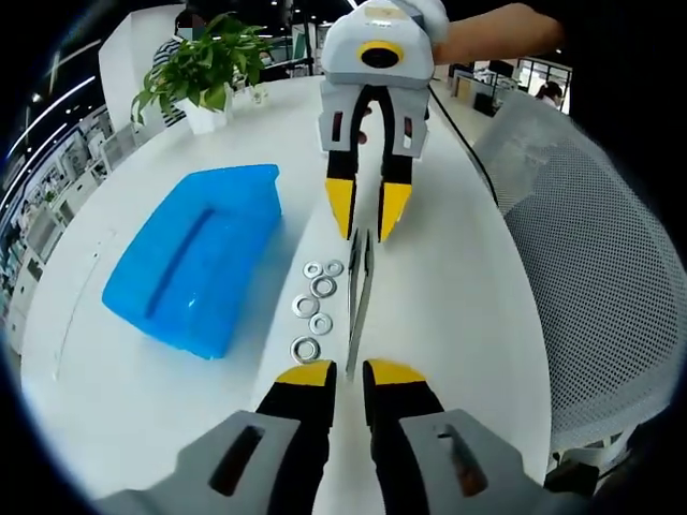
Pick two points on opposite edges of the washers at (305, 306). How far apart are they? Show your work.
True span ≈ 2.0 cm
Edges: (291, 305), (318, 308)
Span in pixels = √((318 − 291)² + (308 − 305)²) = 27 px
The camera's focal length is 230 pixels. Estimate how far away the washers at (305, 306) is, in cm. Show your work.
Distance from the camera = focal length × true span / span in pixels = 230 × 2.0 / 27 = 17.0 cm
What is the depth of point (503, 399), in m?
0.11
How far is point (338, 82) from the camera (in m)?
0.13
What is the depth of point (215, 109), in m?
0.40
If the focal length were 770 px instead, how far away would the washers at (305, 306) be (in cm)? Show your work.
Distance from the camera = focal length × true span / span in pixels = 770 × 2.0 / 27 = 57.0 cm
